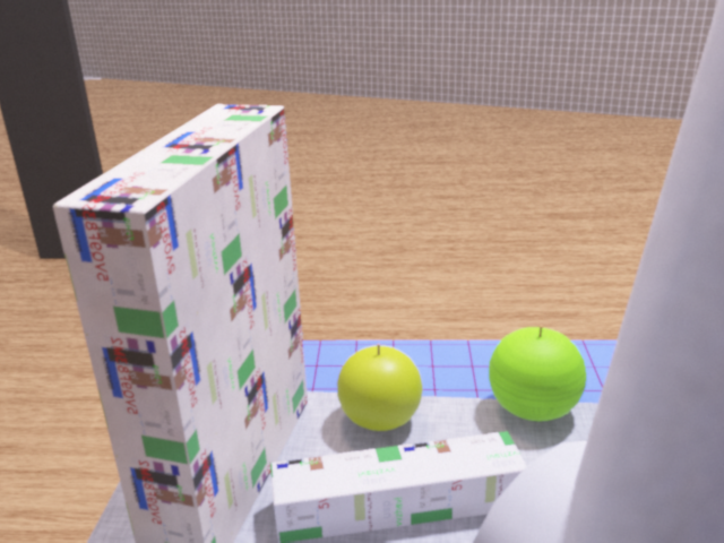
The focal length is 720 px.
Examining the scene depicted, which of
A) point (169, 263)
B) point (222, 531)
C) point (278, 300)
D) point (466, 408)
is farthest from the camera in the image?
point (466, 408)

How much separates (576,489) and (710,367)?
8.2cm

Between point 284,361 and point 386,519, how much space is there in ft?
0.476

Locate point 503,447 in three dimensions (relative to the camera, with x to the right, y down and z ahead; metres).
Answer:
(0.103, 0.128, 0.536)

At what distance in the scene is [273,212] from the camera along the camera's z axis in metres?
0.523

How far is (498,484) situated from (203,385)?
0.734 ft

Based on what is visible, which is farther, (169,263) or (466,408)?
(466,408)

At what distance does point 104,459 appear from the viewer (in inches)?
58.62

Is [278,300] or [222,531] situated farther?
[278,300]

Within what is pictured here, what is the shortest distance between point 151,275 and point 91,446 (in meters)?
1.305

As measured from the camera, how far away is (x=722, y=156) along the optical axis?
22.2 cm

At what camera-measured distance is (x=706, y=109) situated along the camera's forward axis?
0.230m

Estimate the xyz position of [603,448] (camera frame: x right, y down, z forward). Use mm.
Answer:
(87, 64, 269)

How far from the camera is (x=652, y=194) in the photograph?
267.9 cm

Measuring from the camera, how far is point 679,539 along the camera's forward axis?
0.248 metres

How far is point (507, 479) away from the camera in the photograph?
20.29 inches

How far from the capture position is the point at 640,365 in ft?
0.822

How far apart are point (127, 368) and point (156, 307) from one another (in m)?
0.051

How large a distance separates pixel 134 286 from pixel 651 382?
255 mm

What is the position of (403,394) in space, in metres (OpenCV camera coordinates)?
(0.032, 0.098, 0.580)

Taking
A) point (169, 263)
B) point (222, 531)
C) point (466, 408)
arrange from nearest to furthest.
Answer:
point (169, 263), point (222, 531), point (466, 408)

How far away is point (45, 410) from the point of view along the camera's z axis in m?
1.642

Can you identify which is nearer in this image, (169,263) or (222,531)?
(169,263)
